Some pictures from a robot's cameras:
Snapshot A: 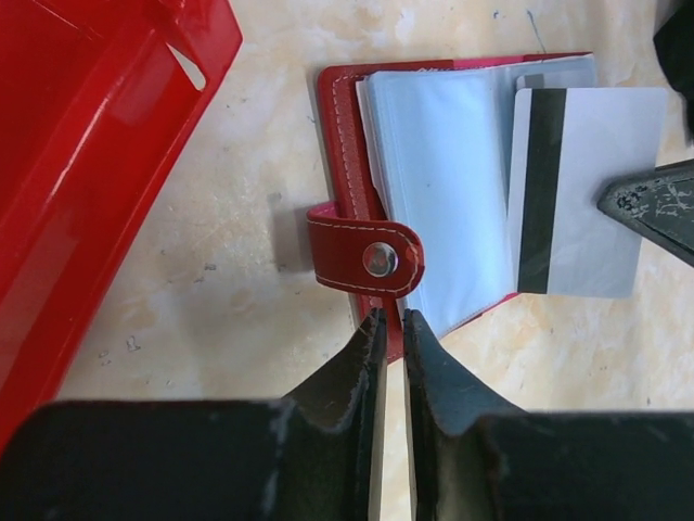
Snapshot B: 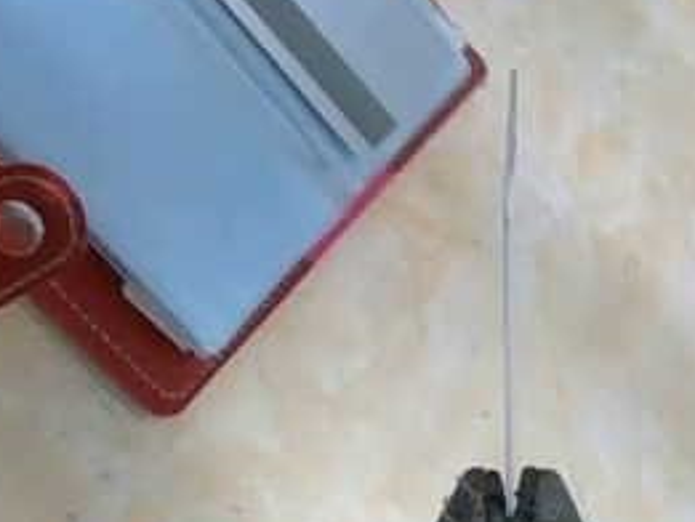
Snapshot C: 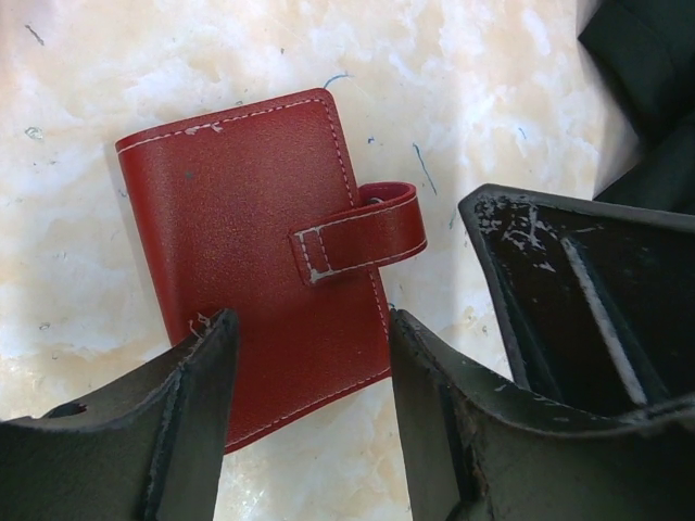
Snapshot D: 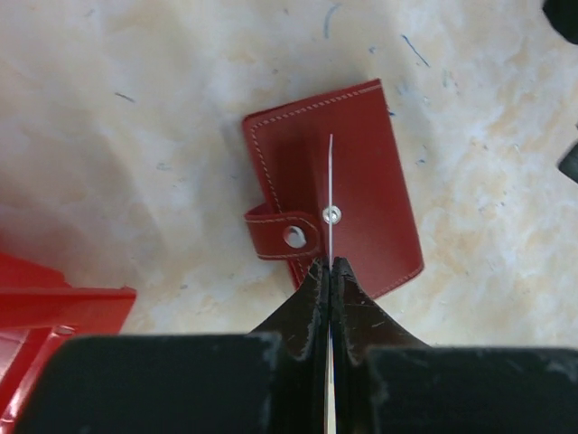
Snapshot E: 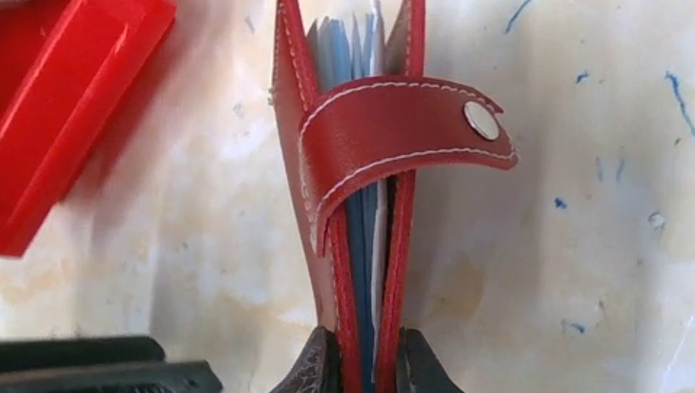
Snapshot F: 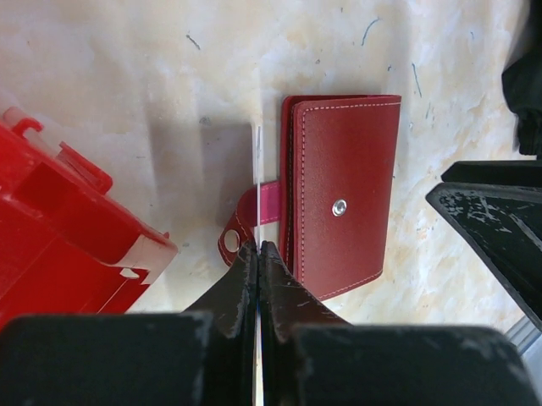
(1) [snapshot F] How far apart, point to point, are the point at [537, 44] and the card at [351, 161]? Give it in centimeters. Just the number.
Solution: 25.5
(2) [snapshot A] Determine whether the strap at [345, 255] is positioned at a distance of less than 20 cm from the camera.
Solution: yes
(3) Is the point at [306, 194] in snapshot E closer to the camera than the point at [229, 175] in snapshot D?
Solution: yes
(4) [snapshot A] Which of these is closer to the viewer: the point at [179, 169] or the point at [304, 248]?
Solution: point at [179, 169]
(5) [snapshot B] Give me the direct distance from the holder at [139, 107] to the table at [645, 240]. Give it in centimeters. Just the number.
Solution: 18.4
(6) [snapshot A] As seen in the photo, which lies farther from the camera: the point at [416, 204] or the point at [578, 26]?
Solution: point at [578, 26]
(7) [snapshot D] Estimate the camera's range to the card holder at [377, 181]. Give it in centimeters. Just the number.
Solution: 19.1
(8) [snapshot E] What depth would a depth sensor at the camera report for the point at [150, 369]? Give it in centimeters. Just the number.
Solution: 17.4
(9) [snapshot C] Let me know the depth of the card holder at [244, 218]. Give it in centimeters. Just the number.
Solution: 14.7
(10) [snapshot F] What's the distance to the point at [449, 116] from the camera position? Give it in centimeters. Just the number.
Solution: 26.6
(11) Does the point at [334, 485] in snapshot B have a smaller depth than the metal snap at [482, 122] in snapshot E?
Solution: no
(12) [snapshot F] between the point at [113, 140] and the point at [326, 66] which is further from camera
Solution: point at [326, 66]
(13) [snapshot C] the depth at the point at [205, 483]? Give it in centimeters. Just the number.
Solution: 10.1
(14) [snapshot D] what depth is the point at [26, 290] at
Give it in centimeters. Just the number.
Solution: 10.9
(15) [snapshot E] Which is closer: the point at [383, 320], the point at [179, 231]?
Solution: point at [383, 320]
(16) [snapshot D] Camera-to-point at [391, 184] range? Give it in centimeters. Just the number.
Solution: 19.5
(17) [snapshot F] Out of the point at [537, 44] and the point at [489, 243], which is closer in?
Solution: point at [489, 243]
